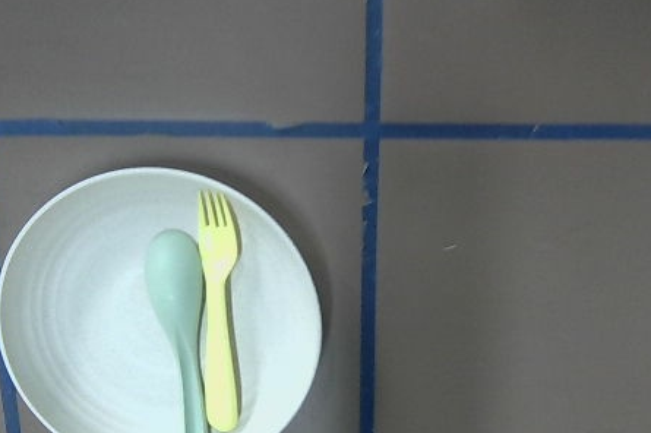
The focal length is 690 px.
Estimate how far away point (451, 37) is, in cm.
40.0
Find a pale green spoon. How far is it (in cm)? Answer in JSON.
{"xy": [171, 262], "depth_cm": 42.1}
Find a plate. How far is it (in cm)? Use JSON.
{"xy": [87, 354], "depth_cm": 44.7}
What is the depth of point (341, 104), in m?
0.409
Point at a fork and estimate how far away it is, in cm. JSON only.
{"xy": [217, 221], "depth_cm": 41.9}
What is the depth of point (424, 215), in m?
0.427
